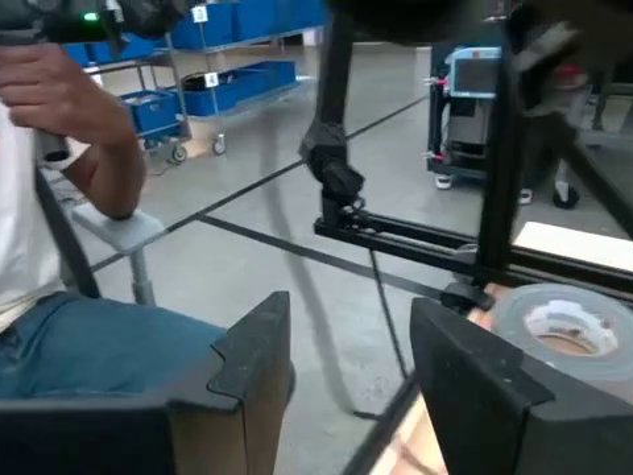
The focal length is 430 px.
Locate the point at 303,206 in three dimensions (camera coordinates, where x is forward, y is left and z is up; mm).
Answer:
(2535, 74, 183)

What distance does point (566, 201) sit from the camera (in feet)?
7.26

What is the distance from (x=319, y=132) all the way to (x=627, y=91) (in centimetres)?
297.9

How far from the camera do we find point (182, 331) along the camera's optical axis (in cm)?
75.2

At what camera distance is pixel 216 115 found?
11.638ft

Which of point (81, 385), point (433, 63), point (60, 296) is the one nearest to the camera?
point (81, 385)

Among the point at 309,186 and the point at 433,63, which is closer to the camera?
the point at 433,63

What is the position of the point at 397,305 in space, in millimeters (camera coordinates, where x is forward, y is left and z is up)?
(1677, -318, -267)

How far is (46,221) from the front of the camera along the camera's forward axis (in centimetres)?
77.6

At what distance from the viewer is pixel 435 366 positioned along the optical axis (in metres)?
0.09

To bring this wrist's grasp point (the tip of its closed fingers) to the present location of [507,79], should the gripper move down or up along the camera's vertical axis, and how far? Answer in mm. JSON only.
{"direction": "up", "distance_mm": 178}

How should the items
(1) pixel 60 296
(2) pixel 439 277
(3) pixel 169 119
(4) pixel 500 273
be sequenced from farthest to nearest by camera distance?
(3) pixel 169 119 → (2) pixel 439 277 → (1) pixel 60 296 → (4) pixel 500 273

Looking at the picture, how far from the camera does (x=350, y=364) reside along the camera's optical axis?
1.44 metres

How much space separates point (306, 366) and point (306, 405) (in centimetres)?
16.1

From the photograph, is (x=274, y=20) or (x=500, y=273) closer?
(x=500, y=273)

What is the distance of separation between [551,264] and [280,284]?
1.43m

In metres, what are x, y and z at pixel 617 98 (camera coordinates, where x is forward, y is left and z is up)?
(2.620, -1.856, 0.857)

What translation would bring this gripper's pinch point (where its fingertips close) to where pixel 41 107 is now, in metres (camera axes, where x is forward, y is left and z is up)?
(0.300, 0.277, 0.145)

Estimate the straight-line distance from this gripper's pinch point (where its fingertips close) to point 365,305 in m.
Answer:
1.62

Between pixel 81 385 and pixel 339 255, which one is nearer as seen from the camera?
pixel 81 385

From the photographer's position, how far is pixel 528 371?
6.8 centimetres

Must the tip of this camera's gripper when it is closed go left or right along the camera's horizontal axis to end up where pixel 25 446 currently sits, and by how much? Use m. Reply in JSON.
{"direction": "left", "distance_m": 0.034}

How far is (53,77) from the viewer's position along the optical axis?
1.326ft

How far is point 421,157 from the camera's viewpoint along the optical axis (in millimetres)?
2992

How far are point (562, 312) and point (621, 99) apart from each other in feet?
8.92

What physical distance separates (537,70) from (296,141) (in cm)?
350.3

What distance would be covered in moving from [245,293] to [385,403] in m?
0.80
